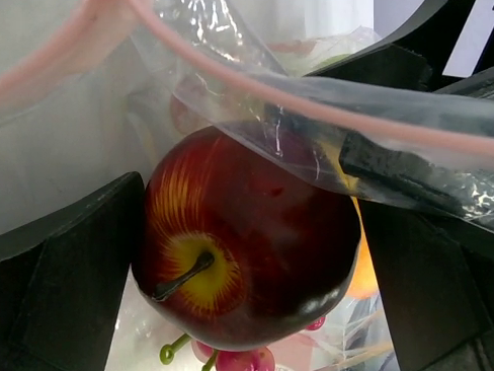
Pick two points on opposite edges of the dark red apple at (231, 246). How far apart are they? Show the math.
True span ≈ 6.9 cm
Endpoints: (145, 203), (339, 301)
Apparent span = √((339 - 145)² + (301 - 203)²) = 217 px
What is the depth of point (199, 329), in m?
0.121
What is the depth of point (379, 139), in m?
0.094
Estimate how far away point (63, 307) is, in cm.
8.8
